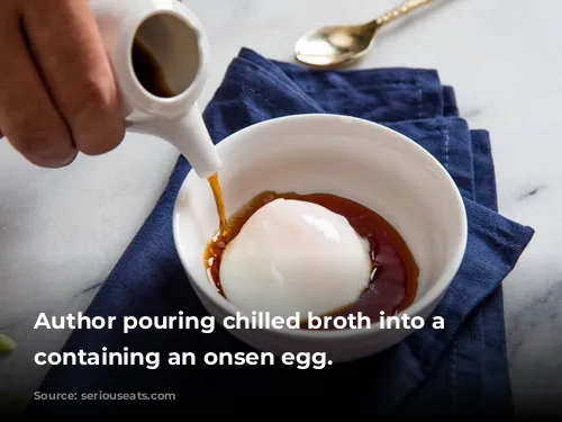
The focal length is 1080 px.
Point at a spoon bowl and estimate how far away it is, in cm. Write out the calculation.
Location: (335, 45)
Opposite edges: (295, 54), (373, 36)
Apparent size = √((373 - 295)² + (54 - 36)²) = 80 px
True size ≈ 4.1 cm
Distance = focal length · true size / apparent size = 1080 · 4.1 / 80 = 55.4 cm
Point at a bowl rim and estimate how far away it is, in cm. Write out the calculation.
Location: (346, 332)
Opposite edges: (173, 208), (465, 244)
Apparent size = √((465 - 173)² + (244 - 208)²) = 294 px
True size ≈ 10.6 cm
Distance = focal length · true size / apparent size = 1080 · 10.6 / 294 = 38.9 cm
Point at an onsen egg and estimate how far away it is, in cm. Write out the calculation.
Location: (295, 261)
Opposite edges: (220, 266), (369, 257)
Apparent size = √((369 - 220)² + (266 - 257)²) = 149 px
True size ≈ 5.9 cm
Distance = focal length · true size / apparent size = 1080 · 5.9 / 149 = 42.8 cm
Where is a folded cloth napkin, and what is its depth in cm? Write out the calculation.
Location: (342, 386)
Opposite edges: (27, 413), (495, 197)
Apparent size = √((495 - 27)² + (413 - 197)²) = 515 px
True size ≈ 20.3 cm
Distance = focal length · true size / apparent size = 1080 · 20.3 / 515 = 42.6 cm
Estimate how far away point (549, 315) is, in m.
0.440
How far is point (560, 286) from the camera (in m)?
0.449
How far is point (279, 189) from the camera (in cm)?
47.1
